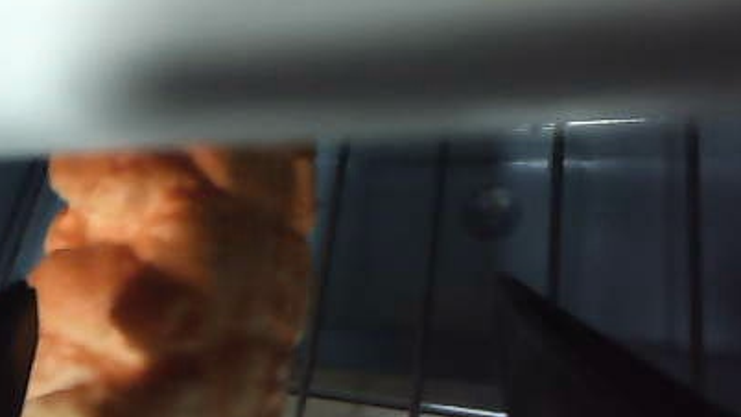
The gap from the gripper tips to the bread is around 18 millimeters.
